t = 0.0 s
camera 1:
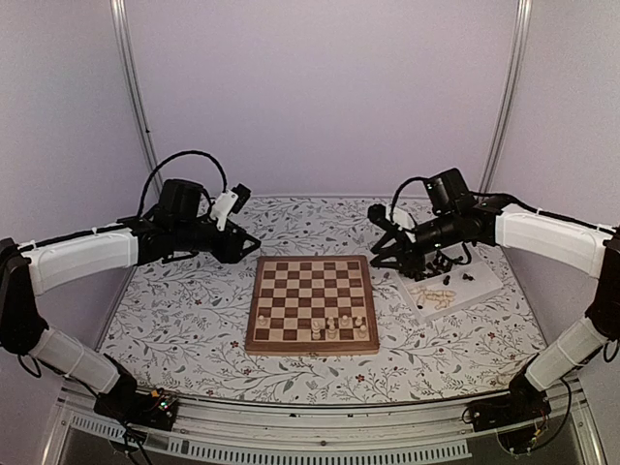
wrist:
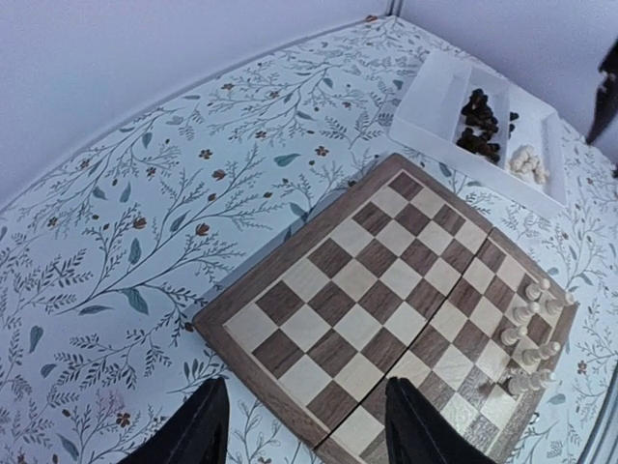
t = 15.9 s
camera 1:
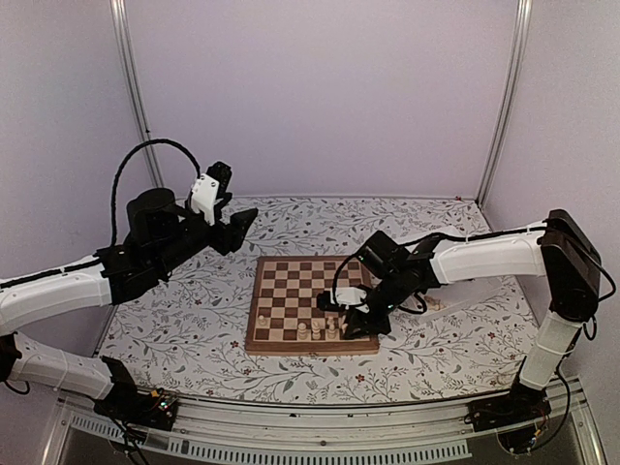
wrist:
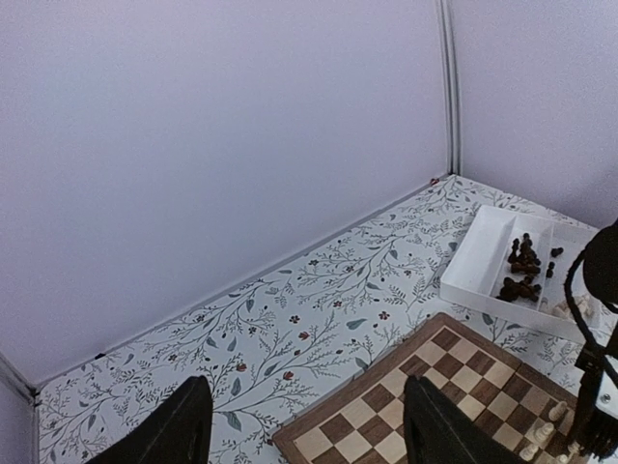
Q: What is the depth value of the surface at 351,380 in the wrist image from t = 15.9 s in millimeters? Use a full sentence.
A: The camera depth at the surface at 351,380 in the wrist image from t = 15.9 s is 401 millimetres.
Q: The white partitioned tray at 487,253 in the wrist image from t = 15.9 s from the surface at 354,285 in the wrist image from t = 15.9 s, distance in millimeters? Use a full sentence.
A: The white partitioned tray at 487,253 in the wrist image from t = 15.9 s and the surface at 354,285 in the wrist image from t = 15.9 s sit about 255 millimetres from each other.
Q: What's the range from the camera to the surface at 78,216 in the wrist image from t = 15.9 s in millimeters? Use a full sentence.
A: The surface at 78,216 in the wrist image from t = 15.9 s is at a depth of 430 millimetres.
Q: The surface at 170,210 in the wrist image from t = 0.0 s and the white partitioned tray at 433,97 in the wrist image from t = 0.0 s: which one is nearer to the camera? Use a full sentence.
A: For the surface at 170,210 in the wrist image from t = 0.0 s versus the white partitioned tray at 433,97 in the wrist image from t = 0.0 s, closer to the camera is the surface at 170,210 in the wrist image from t = 0.0 s.
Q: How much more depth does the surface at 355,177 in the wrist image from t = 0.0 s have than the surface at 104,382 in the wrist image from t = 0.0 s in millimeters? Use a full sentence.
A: Measured from the camera, the surface at 355,177 in the wrist image from t = 0.0 s sits behind the surface at 104,382 in the wrist image from t = 0.0 s by 140 millimetres.
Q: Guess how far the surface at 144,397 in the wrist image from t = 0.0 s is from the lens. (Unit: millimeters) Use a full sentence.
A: Along the camera's viewing axis, the surface at 144,397 in the wrist image from t = 0.0 s is 237 millimetres out.
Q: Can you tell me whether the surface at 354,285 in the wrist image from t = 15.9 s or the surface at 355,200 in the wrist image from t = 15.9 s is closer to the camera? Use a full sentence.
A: Checking the surface at 354,285 in the wrist image from t = 15.9 s against the surface at 355,200 in the wrist image from t = 15.9 s, the one with less depth is the surface at 354,285 in the wrist image from t = 15.9 s.
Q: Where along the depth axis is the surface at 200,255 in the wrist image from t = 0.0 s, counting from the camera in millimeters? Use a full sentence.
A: The camera depth at the surface at 200,255 in the wrist image from t = 0.0 s is 312 millimetres.
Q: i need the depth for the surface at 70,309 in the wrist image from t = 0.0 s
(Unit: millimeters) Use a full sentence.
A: The surface at 70,309 in the wrist image from t = 0.0 s is at a depth of 269 millimetres.
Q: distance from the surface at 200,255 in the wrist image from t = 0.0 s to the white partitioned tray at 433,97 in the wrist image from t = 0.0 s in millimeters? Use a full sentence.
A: Taking depth into account, the surface at 200,255 in the wrist image from t = 0.0 s and the white partitioned tray at 433,97 in the wrist image from t = 0.0 s are 424 millimetres apart.
